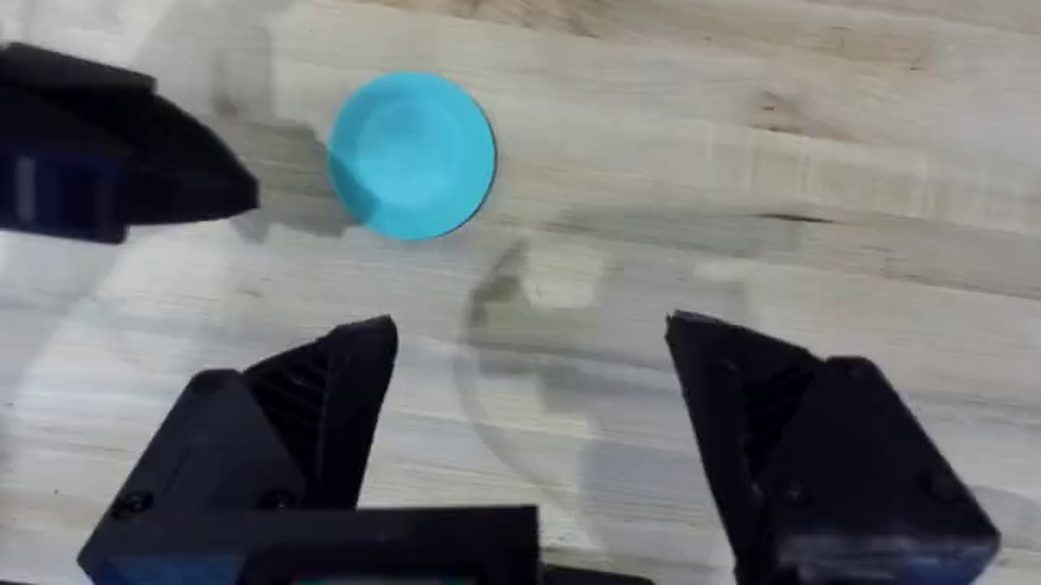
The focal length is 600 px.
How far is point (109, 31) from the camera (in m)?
0.413
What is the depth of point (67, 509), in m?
0.435
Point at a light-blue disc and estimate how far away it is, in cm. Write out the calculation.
Pixel: (410, 140)
Opposite edges: (329, 156), (495, 156)
Apparent size = 495 - 329 = 166 px
Real size ~ 11.5 cm
Distance = focal length * real size / apparent size = 600 * 11.5 / 166 = 41.6 cm
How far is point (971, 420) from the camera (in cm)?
43.1
